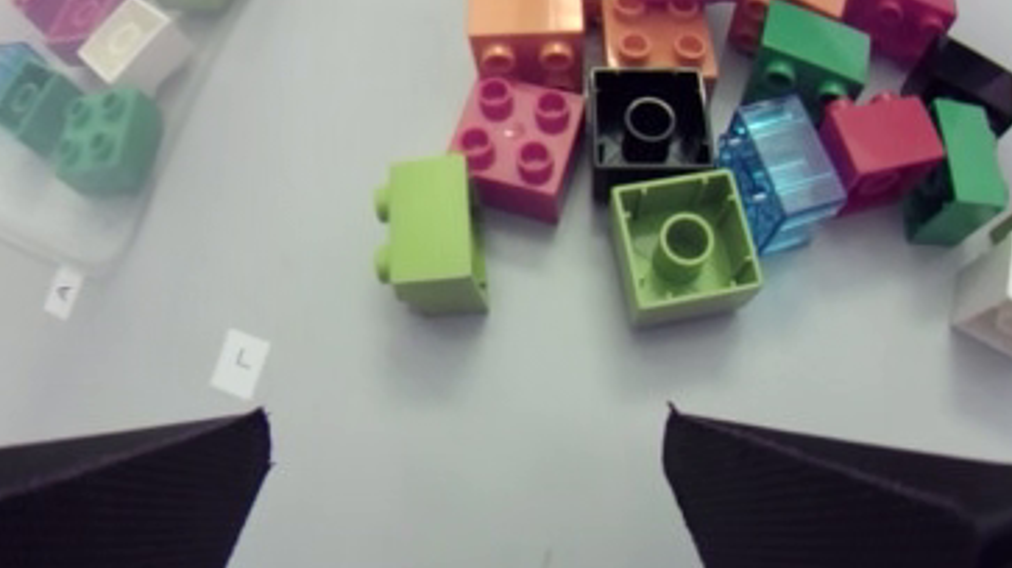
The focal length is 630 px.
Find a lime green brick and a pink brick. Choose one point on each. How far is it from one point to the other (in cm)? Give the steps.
Lime green brick: pixel (430, 257), depth ≈ 14.3 cm
Pink brick: pixel (519, 129), depth ≈ 16.3 cm
Difference across the image ≈ 4.1 cm
Depth difference = 16.3 - 14.3 = 2.0 cm
Straight-line distance = √(difference across the image² + depth difference²) = √(4.1² + 2.0²) = 4.6 cm
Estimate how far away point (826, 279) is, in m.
0.156
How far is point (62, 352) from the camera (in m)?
0.189
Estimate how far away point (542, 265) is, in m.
0.171
